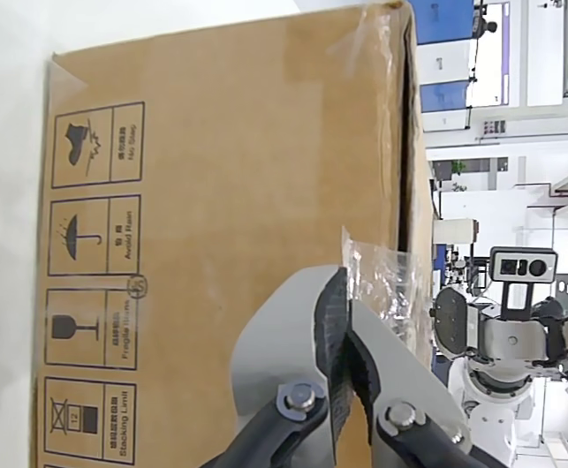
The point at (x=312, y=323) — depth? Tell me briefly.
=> 9.3 centimeters.
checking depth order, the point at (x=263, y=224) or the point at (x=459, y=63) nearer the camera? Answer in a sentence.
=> It looks like the point at (x=263, y=224) is nearer.
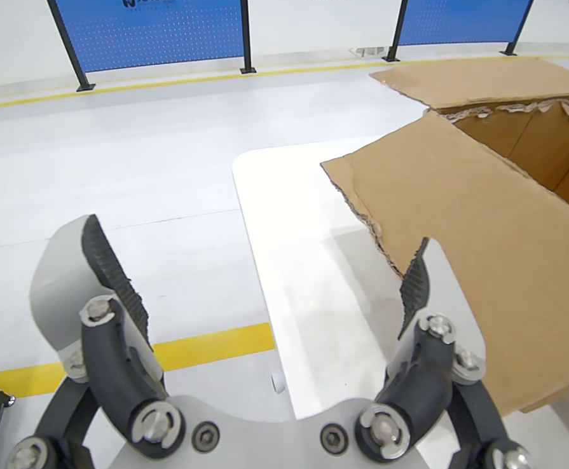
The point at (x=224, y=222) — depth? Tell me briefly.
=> 137.4 centimeters.
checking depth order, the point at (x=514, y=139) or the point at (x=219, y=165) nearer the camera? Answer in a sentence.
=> It looks like the point at (x=514, y=139) is nearer.
